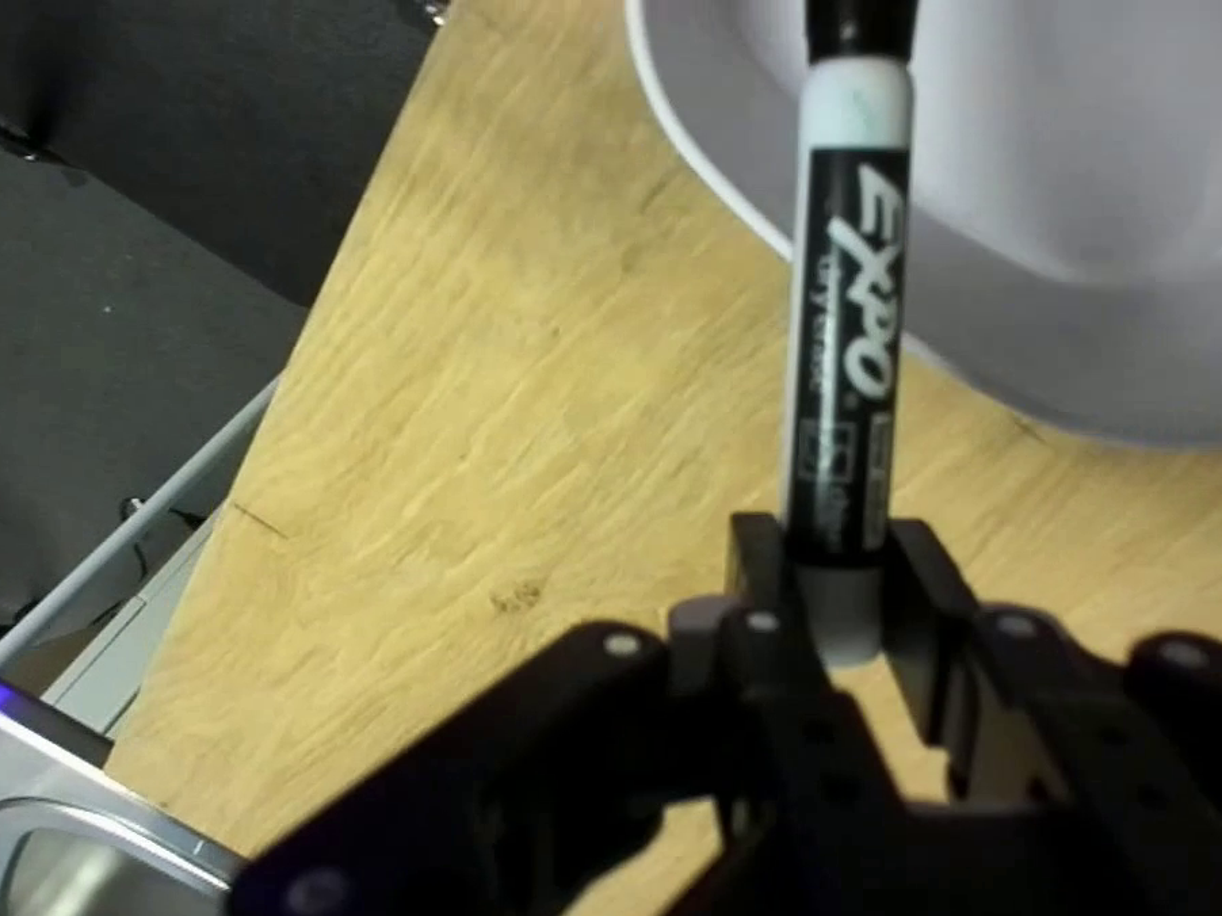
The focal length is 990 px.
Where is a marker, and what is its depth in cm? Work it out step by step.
Location: (856, 99)
Edge pixels: (790, 328), (900, 334)
Size in pixels = sqrt((900 - 790)^2 + (334 - 328)^2) = 110 px
Real size: about 1.7 cm
Distance = focal length * real size / size in pixels = 990 * 1.7 / 110 = 15.3 cm
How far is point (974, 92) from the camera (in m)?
0.242
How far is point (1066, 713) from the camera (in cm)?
10.3
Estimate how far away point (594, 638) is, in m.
0.123
